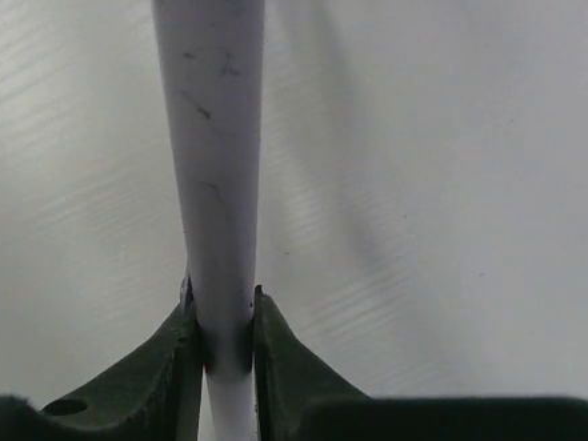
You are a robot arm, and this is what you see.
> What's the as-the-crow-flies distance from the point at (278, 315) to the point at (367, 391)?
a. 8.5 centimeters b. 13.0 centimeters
b
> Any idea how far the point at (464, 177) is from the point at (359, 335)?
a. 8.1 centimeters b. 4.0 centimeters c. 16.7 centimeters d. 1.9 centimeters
a
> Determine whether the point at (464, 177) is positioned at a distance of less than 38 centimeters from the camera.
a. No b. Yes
b
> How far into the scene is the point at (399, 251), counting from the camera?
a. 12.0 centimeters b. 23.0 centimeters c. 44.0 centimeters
b
